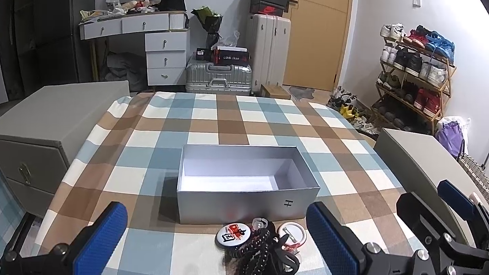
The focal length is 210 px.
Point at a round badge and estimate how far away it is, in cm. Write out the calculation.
Pixel: (232, 234)
Edge pixels: (214, 240), (251, 231)
Size in the image = √((251 − 214)² + (240 − 231)²) = 38 px
Physical size ≈ 4.6 cm
Depth = focal length × physical size / size in the image = 210 × 4.6 / 38 = 25.4 cm
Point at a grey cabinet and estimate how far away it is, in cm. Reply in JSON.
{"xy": [46, 124], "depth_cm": 37.0}
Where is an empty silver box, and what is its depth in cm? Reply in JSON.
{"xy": [243, 185], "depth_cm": 32.9}
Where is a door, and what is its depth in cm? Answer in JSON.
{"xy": [315, 1], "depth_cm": 163.7}
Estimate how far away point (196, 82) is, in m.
1.446
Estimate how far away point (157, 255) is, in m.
0.221
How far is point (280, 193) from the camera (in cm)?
24.0
